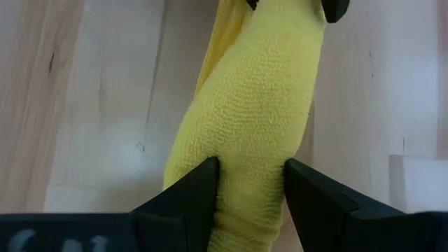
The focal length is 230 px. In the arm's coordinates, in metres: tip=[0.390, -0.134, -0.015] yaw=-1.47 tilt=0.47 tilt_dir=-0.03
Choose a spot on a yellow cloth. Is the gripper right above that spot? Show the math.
Yellow cloth: pixel (245, 122)
Where the gripper would land: (247, 167)
Offset right in the image ≈ -0.003 m
Offset up in the image ≈ 0.020 m
Image right, in the arm's axes = (cos(yaw), sin(yaw)) = (cos(-1.47), sin(-1.47)) = (0.101, -0.995)
Image up, in the arm's axes = (-sin(yaw), cos(yaw)) = (0.995, 0.101)
Move = offset right × image right + offset up × image up = -0.003 × (0.101, -0.995) + 0.020 × (0.995, 0.101) = (0.020, 0.005) m
Target = tip + move = (0.390, -0.134) + (0.020, 0.005) = (0.410, -0.129) m
Distance to move = √(0.020² + 0.005²) = 0.021 m
Lined up (within 0.02 m)? 0.021 ≥ 0.02, so no
